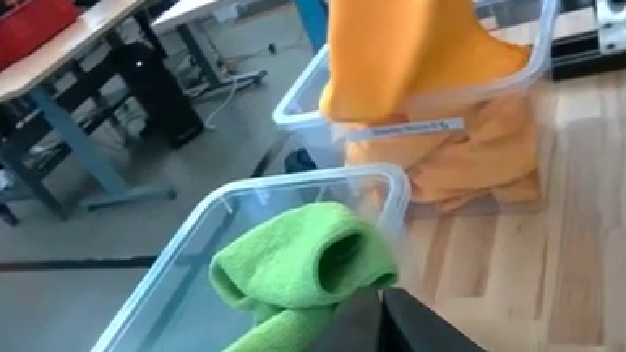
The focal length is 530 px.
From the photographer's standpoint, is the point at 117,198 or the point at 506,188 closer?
the point at 506,188

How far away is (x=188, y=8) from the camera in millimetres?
1626

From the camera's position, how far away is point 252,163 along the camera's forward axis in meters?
2.839

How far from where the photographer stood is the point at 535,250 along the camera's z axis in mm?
444

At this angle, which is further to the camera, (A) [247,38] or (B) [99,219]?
(A) [247,38]

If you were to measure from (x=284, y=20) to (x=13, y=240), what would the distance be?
8.923ft

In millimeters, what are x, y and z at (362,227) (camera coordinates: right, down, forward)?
(27, 28, 278)

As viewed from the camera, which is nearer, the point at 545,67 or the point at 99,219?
the point at 545,67

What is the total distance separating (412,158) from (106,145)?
384.2 cm

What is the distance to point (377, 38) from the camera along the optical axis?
429mm

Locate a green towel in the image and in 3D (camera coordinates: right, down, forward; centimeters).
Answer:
(300, 260), at (-0.6, 4.4, 27.3)

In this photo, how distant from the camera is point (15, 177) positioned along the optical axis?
11.397 ft

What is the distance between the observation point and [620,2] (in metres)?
0.674

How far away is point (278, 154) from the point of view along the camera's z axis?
2.783 meters

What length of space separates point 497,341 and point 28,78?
2546mm

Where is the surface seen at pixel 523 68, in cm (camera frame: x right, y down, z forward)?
(16.9, -8.5, 42.2)

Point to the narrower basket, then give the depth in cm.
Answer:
[535,5], 50.2 cm

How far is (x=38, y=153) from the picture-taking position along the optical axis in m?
3.500

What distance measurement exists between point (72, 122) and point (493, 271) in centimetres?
283.2
